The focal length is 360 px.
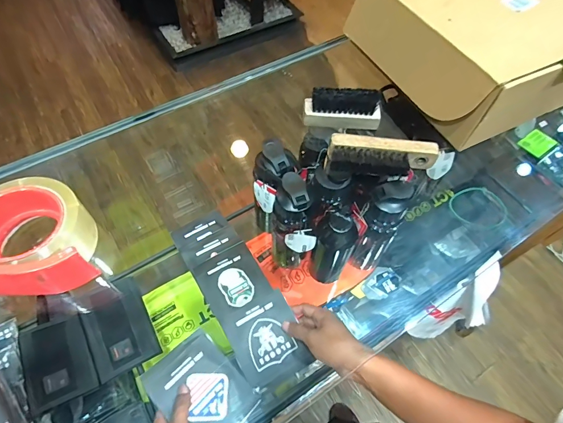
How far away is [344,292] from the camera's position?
82.4cm

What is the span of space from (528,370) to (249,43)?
228.9 cm

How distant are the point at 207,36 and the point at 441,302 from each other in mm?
2033

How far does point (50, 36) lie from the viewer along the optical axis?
91.33 inches

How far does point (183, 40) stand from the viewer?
87.79 inches

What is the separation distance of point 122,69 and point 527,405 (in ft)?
8.72

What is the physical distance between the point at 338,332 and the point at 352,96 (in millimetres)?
323

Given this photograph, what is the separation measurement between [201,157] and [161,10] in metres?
1.04

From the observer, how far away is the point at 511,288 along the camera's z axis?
61.28 inches

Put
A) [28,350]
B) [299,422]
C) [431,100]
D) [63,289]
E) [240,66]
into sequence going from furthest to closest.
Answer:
[240,66] > [299,422] > [28,350] > [431,100] > [63,289]

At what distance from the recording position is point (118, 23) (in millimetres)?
2436

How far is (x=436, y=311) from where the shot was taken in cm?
112.1

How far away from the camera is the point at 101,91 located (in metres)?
2.11

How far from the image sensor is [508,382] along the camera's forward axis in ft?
4.59

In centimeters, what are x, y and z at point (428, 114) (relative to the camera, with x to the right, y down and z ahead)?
(18.6, -12.3, 44.9)

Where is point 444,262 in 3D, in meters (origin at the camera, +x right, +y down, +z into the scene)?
(0.515, 0.162, 1.126)

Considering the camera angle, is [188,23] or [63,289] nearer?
[63,289]

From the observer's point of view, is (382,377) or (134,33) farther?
(134,33)

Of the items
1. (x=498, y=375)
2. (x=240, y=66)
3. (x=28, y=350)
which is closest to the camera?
(x=28, y=350)

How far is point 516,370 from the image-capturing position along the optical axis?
1.41 metres

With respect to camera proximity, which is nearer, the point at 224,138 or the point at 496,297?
the point at 496,297

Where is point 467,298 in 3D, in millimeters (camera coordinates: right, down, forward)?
(551, 256, 1054)

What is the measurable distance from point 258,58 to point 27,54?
1.43 meters
